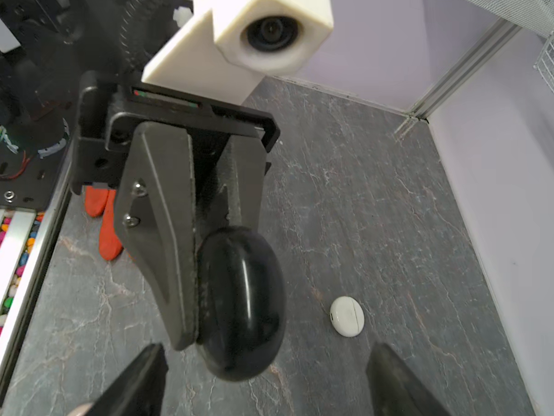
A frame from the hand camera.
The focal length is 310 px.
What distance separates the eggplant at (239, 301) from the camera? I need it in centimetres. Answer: Around 10.1 centimetres.
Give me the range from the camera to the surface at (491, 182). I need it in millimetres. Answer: Around 646 millimetres.
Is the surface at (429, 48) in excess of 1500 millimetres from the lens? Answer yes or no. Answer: No.
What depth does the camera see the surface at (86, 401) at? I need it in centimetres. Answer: Around 31.3 centimetres.
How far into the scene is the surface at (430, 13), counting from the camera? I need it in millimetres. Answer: Around 608 millimetres.
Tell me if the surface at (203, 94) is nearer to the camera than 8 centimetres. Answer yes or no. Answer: No.
